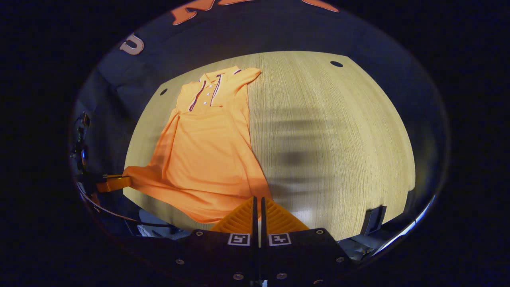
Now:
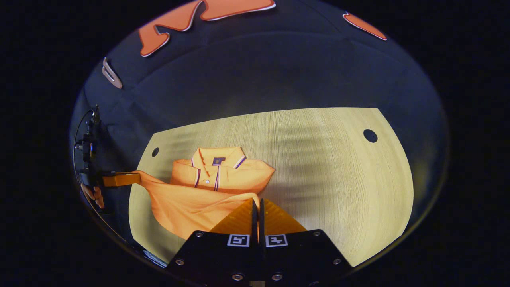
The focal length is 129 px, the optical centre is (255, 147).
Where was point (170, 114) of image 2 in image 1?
[181, 61]
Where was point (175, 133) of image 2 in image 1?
[182, 77]
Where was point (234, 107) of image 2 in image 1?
[232, 51]
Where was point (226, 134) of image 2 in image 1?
[226, 66]
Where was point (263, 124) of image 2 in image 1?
[253, 59]
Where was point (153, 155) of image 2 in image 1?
[161, 94]
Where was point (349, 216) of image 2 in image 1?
[323, 95]
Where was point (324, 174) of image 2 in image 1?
[296, 74]
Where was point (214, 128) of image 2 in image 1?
[217, 66]
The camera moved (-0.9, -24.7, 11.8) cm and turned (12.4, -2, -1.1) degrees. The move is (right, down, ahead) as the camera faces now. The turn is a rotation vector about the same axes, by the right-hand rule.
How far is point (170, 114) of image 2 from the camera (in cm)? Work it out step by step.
Match in image 1: (181, 61)
Lens distortion: too large to triangulate
Depth ≈ 42.3 cm
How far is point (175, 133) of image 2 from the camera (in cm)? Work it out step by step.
Match in image 1: (182, 77)
Lens distortion: too large to triangulate
Depth ≈ 49.1 cm
